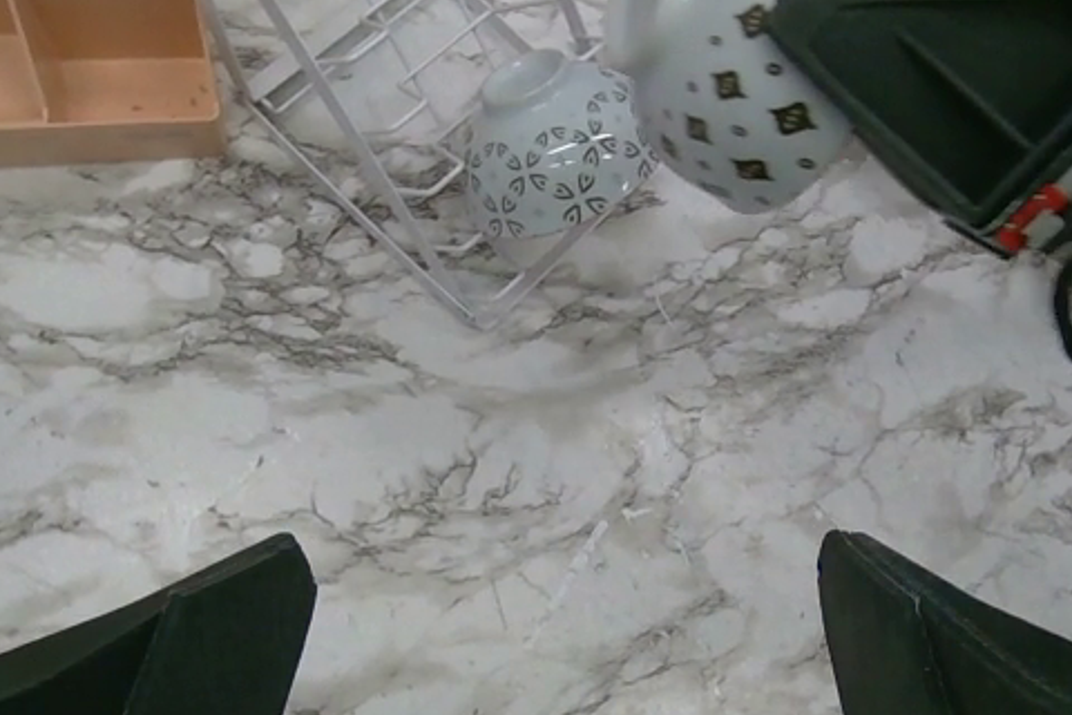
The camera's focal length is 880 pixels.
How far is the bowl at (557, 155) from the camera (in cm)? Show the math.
Physical size ≈ 9.2 cm
Opposite edges: (519, 58), (576, 225)
Apparent size = √((576 - 519)² + (225 - 58)²) = 176 px
Depth = focal length × physical size / apparent size = 880 × 9.2 / 176 = 46.0 cm
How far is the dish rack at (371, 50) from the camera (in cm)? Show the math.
Physical size ≈ 21.4 cm
Opposite edges: (270, 132), (581, 19)
Apparent size = √((581 - 270)² + (132 - 19)²) = 331 px
Depth = focal length × physical size / apparent size = 880 × 21.4 / 331 = 56.9 cm
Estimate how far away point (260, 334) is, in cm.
49.6
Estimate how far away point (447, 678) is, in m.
0.496
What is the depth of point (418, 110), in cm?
54.2
